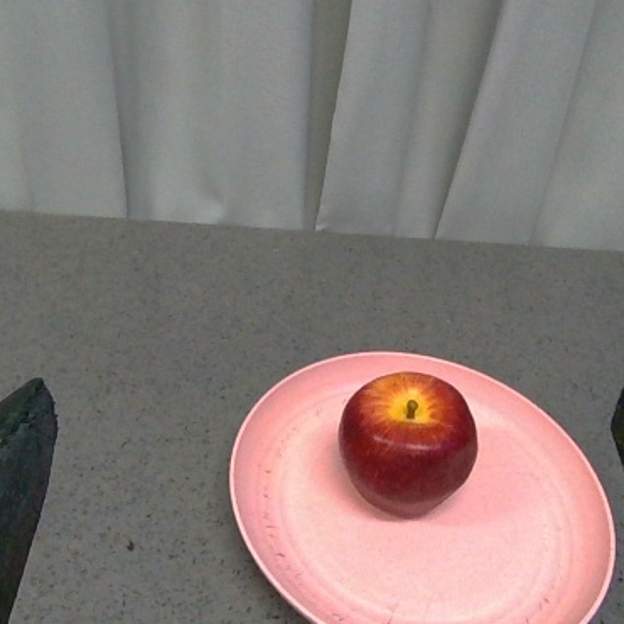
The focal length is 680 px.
Input: Determine whether the apple is positioned to the right of the gripper in the frame.
Options: No | Yes
Output: Yes
Input: Is the plate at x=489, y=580 on the left or right of the gripper as seen in the photo?
Options: left | right
Output: right
Input: Along the approach direction, how far must the gripper still advance to reach the plate?
Options: 16 cm | 11 cm | 8 cm
Output: 16 cm
Input: The apple — how far ahead of the fingertips along the approach axis?
Options: 20 cm | 35 cm
Output: 20 cm
Input: Report the plate's offset above or below the gripper's aim line in the end effector's frame.
Options: down by 27 cm | up by 27 cm
Output: down by 27 cm
